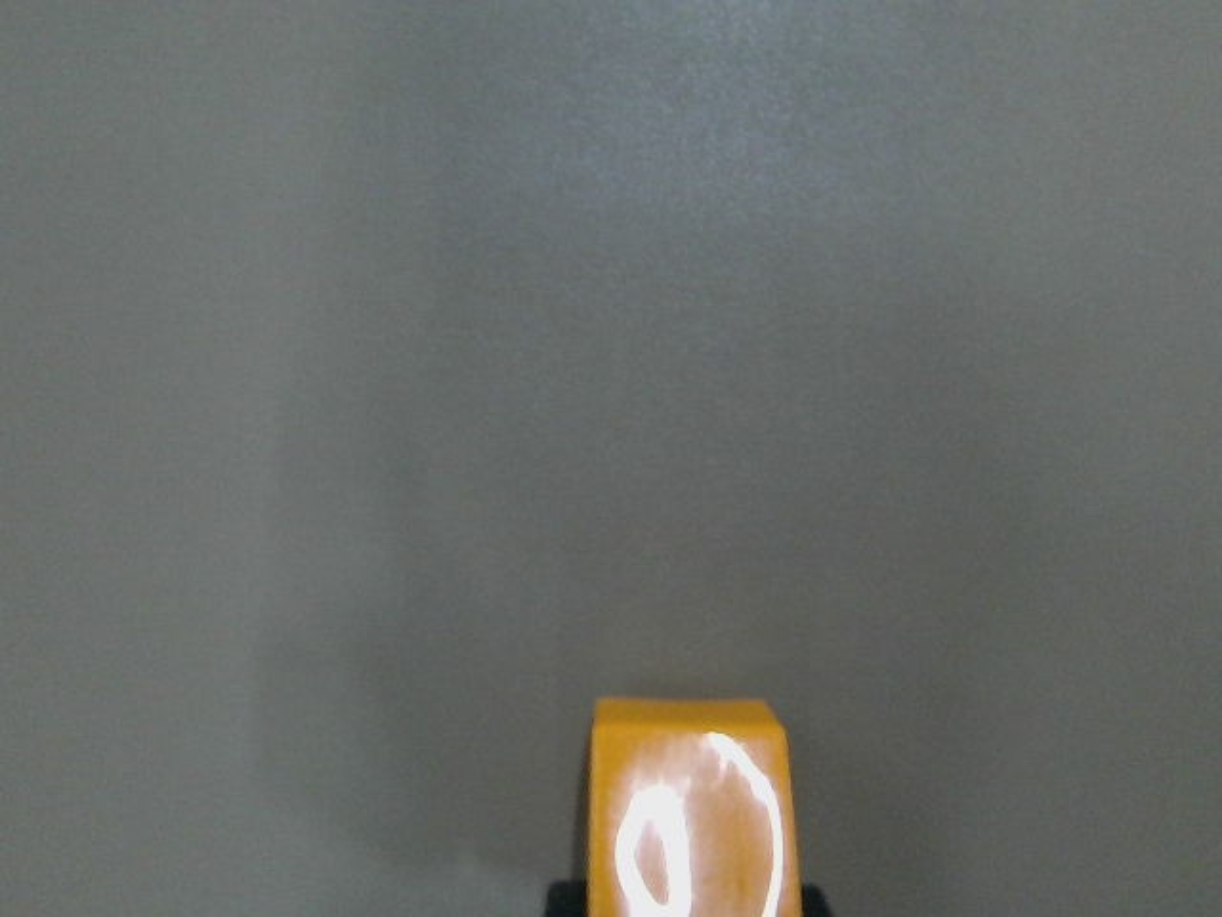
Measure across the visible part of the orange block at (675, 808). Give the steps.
Real span ≈ 3.2 cm
Endpoints: (590, 808), (791, 808)
Apparent span = 791 − 590 = 201 px
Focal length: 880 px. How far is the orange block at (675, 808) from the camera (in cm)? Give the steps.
Distance = focal length × real span / apparent span = 880 × 3.2 / 201 = 14.0 cm
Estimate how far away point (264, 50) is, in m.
0.175
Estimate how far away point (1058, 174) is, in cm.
17.3
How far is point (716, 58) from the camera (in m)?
0.174
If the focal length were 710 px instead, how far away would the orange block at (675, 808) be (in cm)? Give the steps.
Distance = focal length × real span / apparent span = 710 × 3.2 / 201 = 11.3 cm
